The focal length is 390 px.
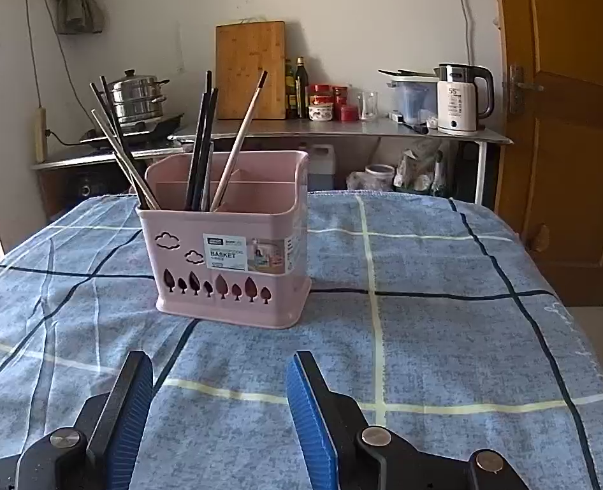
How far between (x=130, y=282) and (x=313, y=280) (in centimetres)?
20.7

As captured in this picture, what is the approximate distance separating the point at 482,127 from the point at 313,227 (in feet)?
3.29

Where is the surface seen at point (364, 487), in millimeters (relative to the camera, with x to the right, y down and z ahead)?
(15, 48, 69)

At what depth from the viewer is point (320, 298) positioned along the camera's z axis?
393 mm

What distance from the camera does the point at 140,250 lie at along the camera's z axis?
1.599 ft

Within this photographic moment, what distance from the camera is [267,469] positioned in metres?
0.21

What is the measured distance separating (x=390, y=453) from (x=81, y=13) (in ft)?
6.63

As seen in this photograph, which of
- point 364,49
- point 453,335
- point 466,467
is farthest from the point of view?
point 364,49

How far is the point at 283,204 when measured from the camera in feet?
1.14

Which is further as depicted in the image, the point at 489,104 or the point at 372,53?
the point at 372,53

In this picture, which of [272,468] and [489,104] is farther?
[489,104]

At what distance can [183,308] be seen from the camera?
14.51 inches

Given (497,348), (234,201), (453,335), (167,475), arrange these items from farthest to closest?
(234,201), (453,335), (497,348), (167,475)

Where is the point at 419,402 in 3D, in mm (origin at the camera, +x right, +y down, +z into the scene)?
(90, 111, 261)

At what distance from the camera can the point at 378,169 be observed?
5.526 feet

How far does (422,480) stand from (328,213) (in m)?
0.54

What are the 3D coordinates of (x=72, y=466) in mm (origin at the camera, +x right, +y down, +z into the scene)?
(-44, 45, 60)

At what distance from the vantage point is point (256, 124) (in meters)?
1.47

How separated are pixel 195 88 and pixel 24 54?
2.599 ft

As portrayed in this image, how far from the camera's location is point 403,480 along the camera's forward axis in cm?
6.5

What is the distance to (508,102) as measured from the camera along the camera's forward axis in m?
1.23

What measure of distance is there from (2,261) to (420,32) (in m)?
1.69

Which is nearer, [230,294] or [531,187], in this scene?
[230,294]
